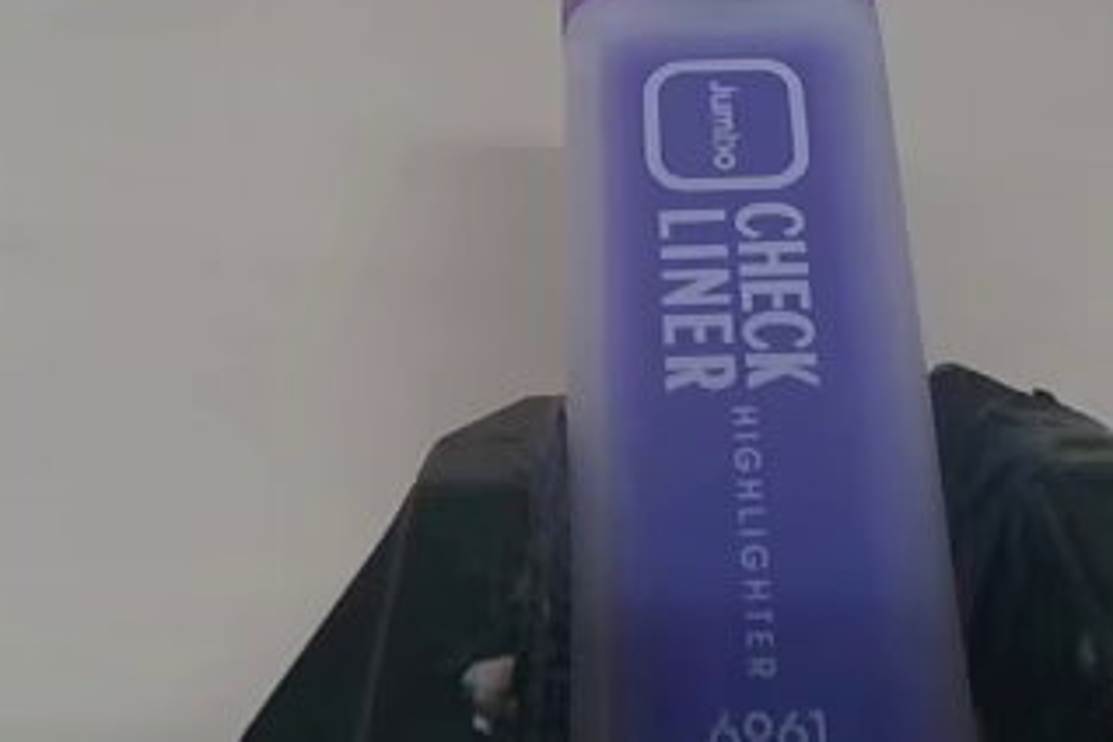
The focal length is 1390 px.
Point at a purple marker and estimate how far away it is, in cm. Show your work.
Pixel: (747, 386)
Opposite edges: (570, 412), (927, 410)
Span in the image = sqrt((927 - 570)**2 + (412 - 410)**2) = 357 px
True span ~ 2.3 cm
Distance = focal length * true span / span in the image = 1390 * 2.3 / 357 = 9.0 cm
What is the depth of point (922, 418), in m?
0.089
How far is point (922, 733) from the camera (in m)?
0.079
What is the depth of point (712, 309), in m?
0.093
